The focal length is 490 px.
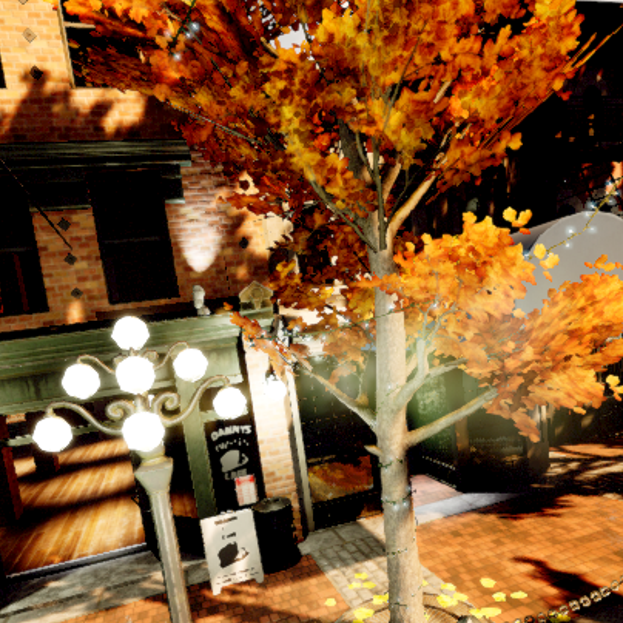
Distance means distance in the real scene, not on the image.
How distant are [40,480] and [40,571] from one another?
785 cm

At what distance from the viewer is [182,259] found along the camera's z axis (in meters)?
7.60

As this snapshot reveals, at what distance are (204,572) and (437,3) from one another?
24.0 ft

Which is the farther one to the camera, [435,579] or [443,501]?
[443,501]

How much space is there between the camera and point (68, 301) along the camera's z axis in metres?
7.06

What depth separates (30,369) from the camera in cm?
683

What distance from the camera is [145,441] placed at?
9.32ft

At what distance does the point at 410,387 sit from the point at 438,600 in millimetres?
3078

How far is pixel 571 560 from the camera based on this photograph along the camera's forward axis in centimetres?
614

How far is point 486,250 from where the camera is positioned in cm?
321

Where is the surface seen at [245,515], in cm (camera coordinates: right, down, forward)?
(-94, 293, 667)

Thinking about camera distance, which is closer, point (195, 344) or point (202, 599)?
point (202, 599)

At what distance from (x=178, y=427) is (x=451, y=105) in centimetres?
1292

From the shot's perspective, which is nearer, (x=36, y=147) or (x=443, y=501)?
(x=36, y=147)

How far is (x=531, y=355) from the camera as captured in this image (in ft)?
10.8

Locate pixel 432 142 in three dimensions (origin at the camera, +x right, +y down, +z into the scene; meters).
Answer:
(1.43, -1.94, 6.26)

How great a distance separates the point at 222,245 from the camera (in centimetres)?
776

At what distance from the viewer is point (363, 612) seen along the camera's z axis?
542 cm

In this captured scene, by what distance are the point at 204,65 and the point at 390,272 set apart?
7.61 ft

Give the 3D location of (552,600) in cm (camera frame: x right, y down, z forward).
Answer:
(278, 334, 530)

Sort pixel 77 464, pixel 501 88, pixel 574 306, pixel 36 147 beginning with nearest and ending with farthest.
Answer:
pixel 574 306, pixel 501 88, pixel 36 147, pixel 77 464

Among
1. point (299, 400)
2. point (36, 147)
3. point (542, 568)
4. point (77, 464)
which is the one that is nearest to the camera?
point (542, 568)

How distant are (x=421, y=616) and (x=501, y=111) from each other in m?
4.70
